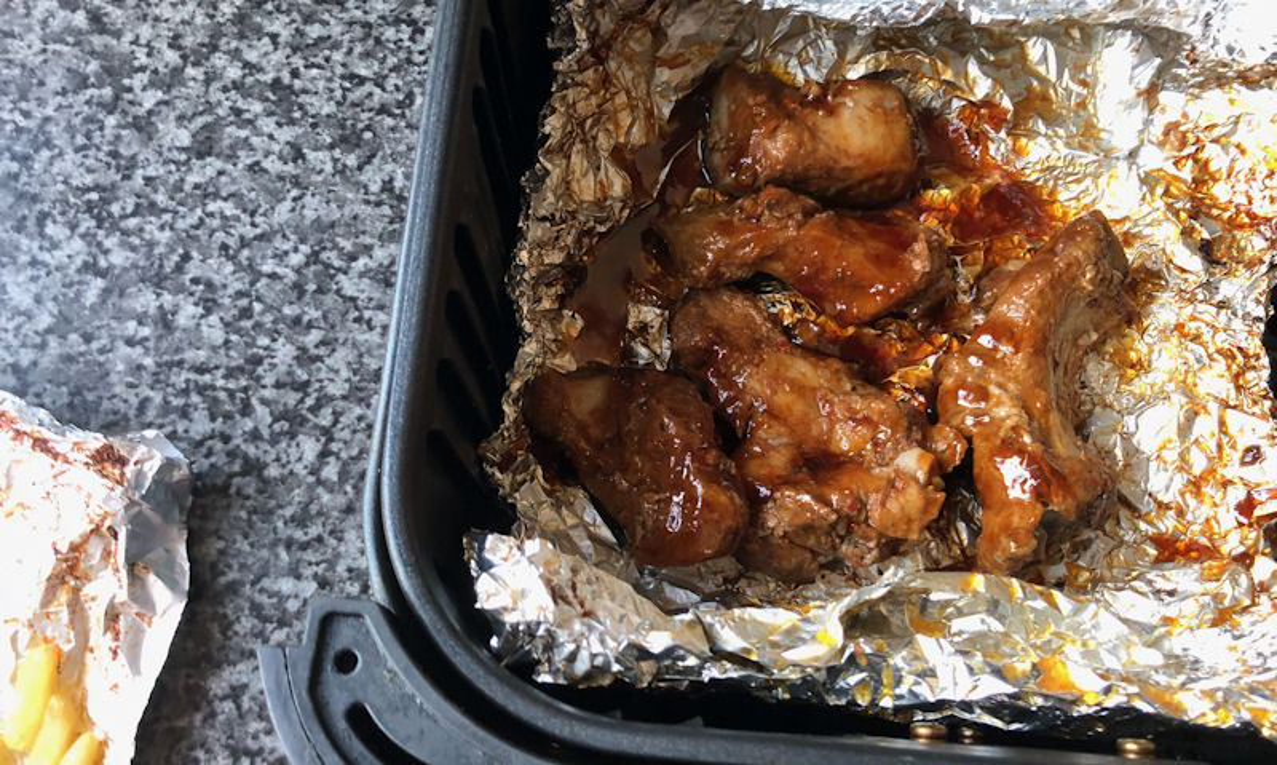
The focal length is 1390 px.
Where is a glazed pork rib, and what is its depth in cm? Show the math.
Location: (1036, 388)
Edges: (995, 570), (1078, 219)
Size in the image = sqrt((1078 - 995)^2 + (570 - 219)^2) = 361 px
Actual size ≈ 9.0 cm
Distance from the camera = focal length * actual size / size in the image = 1390 * 9.0 / 361 = 34.7 cm
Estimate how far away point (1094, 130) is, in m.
0.386
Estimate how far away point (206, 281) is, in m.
0.361
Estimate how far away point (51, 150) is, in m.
0.370
